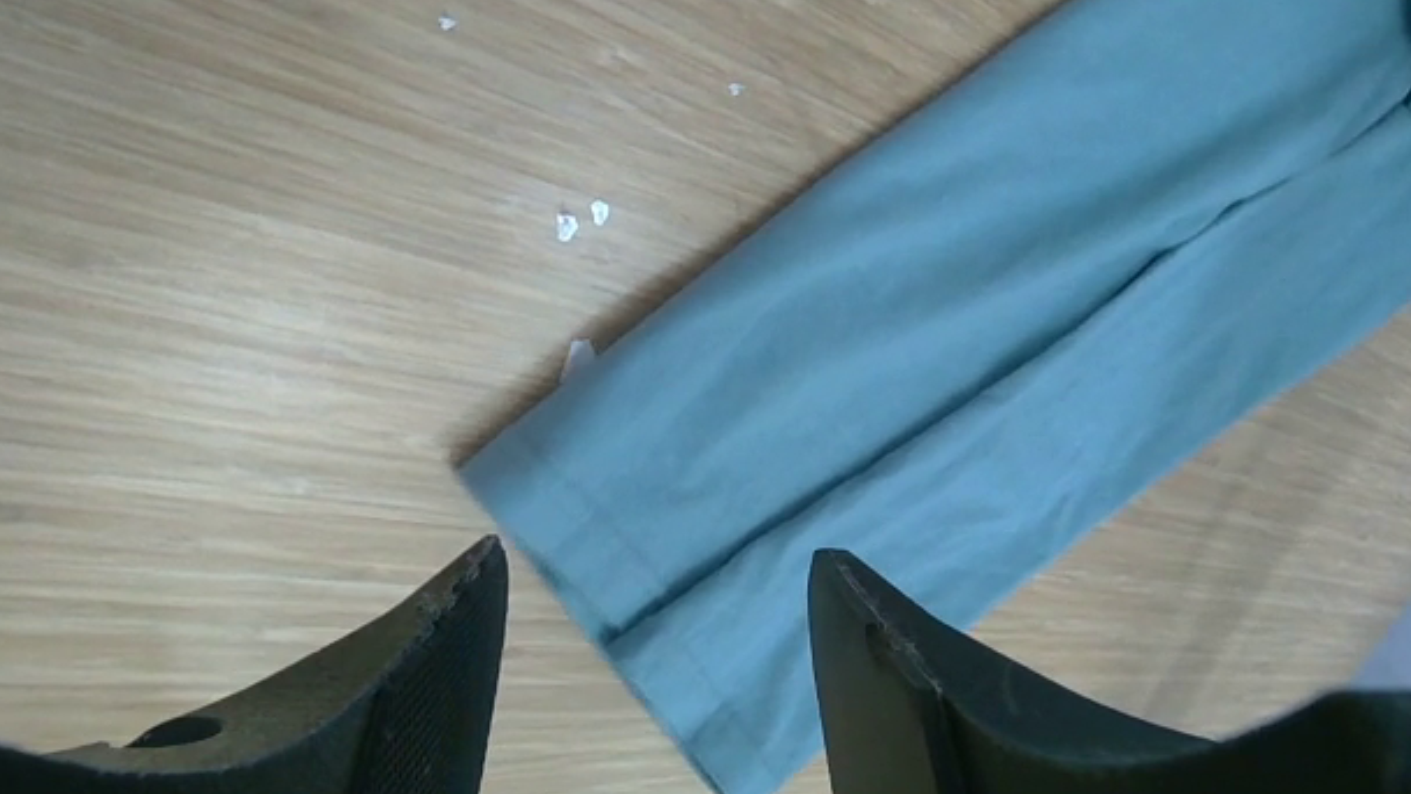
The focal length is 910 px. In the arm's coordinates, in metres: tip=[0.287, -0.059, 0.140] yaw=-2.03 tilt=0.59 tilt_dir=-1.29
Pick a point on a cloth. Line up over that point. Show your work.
Cloth: at (1159, 207)
Spot straight below the gripper: (460, 312)
Offset right in the image ≈ 0.266 m
Offset up in the image ≈ 0.003 m
Image right, in the arm's axes = (cos(yaw), sin(yaw)) = (cos(-2.03), sin(-2.03)) = (-0.443, -0.896)
Image up, in the arm's axes = (-sin(yaw), cos(yaw)) = (0.896, -0.443)
Move = offset right × image right + offset up × image up = 0.266 × (-0.443, -0.896) + 0.003 × (0.896, -0.443) = (-0.115, -0.240) m
New position = tip + move = (0.287, -0.059) + (-0.115, -0.240) = (0.172, -0.299) m
Length of the move = √((-0.115)² + (-0.240)²) = 0.266 m
Lined up already (within 0.02 m)? 0.266 ≥ 0.02, so no
